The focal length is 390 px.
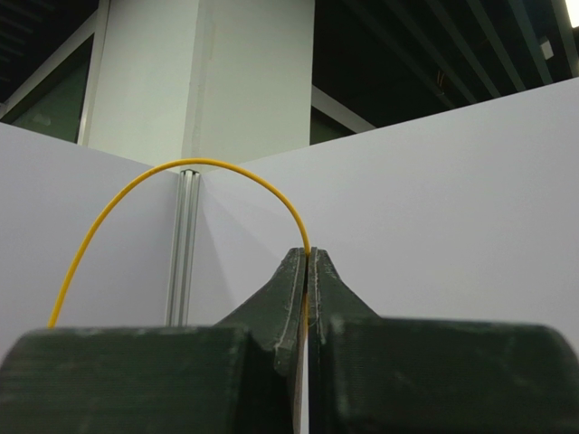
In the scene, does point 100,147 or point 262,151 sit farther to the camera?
point 100,147

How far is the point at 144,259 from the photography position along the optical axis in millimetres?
791

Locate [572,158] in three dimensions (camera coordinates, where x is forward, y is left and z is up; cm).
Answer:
(40.6, -30.7, 6.3)

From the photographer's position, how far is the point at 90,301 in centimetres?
71.1

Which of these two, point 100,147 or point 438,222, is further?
point 100,147

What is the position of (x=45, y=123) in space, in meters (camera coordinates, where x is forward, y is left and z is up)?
(2.677, 1.644, 0.633)

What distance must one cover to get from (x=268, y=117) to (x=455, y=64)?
1910 mm

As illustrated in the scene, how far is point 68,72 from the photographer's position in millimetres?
2485

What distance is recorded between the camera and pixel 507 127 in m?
0.457

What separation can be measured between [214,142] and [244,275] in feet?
2.378

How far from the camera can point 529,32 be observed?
7.590ft

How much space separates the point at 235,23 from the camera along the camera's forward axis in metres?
1.446

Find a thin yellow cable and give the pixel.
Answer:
(197, 162)

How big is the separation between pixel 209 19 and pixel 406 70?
1.857 m

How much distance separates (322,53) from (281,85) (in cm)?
117.4

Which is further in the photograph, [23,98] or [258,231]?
[23,98]

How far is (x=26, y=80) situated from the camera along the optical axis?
2913mm

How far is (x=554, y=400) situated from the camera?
0.095ft
